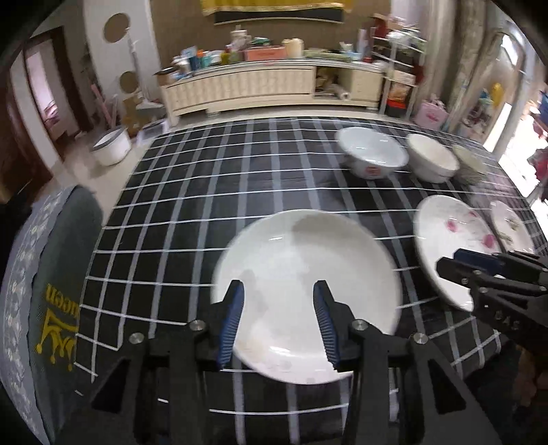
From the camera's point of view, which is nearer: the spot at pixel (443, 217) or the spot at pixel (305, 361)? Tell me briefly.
The spot at pixel (305, 361) sits closer.
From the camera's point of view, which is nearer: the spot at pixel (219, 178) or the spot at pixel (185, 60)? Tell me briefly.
The spot at pixel (219, 178) sits closer.
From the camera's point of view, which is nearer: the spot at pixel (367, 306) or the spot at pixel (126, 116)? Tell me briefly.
The spot at pixel (367, 306) sits closer.
